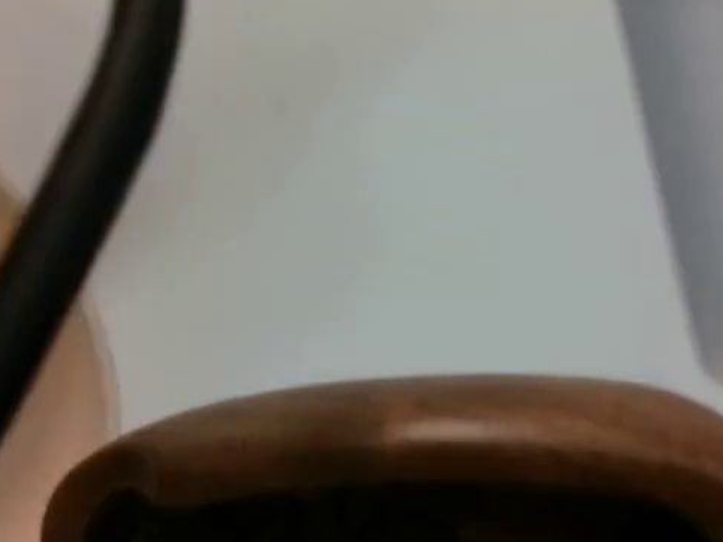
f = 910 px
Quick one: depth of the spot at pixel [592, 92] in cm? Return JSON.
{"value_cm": 53.2}

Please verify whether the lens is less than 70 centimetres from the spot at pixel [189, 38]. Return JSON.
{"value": true}

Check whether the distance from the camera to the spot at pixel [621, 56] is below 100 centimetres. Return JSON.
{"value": true}

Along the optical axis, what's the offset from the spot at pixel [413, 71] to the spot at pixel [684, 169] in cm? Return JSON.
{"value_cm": 12.1}

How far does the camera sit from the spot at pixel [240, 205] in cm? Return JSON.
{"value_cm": 39.3}

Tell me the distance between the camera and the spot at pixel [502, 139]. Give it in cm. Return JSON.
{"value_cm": 48.8}

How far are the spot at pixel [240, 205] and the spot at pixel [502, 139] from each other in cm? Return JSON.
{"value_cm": 16.4}

